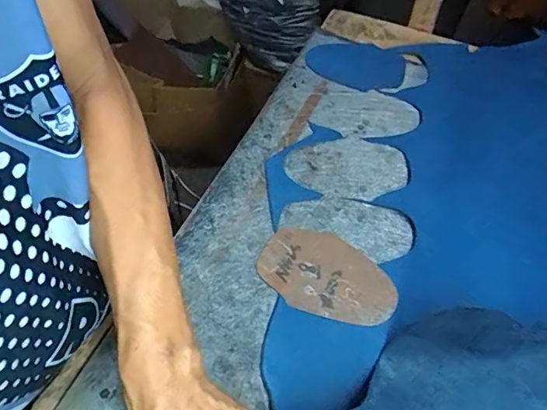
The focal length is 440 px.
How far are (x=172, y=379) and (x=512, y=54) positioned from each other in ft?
1.97

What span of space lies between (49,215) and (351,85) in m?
0.45

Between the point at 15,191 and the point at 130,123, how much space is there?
95mm

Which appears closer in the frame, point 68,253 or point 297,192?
point 68,253

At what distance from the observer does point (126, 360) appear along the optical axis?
0.981 feet

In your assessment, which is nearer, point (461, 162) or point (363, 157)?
point (363, 157)

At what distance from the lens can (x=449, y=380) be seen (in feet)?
1.26

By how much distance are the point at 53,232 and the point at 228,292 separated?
0.587ft

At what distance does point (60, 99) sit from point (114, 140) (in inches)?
2.97

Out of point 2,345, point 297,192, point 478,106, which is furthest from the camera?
point 478,106

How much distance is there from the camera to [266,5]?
1.39 meters

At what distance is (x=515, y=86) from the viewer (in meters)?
0.60

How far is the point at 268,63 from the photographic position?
154.6 cm

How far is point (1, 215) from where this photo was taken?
25.7 cm

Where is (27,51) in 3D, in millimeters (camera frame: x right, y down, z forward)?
(-119, -74, 214)

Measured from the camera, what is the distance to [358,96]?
603 mm

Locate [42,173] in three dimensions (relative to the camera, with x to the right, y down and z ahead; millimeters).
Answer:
(-145, -20, 278)

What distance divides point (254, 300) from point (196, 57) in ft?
4.83

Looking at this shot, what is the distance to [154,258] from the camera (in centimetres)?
31.8

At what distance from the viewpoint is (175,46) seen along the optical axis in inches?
68.46

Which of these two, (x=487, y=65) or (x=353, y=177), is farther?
(x=487, y=65)

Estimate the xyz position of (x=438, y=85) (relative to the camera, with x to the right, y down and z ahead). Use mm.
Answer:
(243, -177, 651)

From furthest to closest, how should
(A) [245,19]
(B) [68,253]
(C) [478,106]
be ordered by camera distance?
(A) [245,19]
(C) [478,106]
(B) [68,253]
